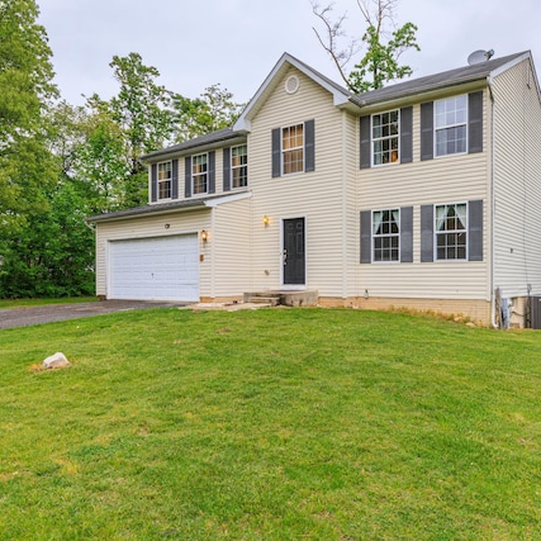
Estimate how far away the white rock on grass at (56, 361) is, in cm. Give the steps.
Endpoints: (41, 365), (69, 360)
Actual size ≈ 37.5 cm
Size in pixels = sqrt((69 - 41)^2 + (365 - 360)^2) = 28 px
Focal length ≈ 400 px
Depth = focal length * actual size / size in pixels = 400 * 37.5 / 28 = 535.7 cm
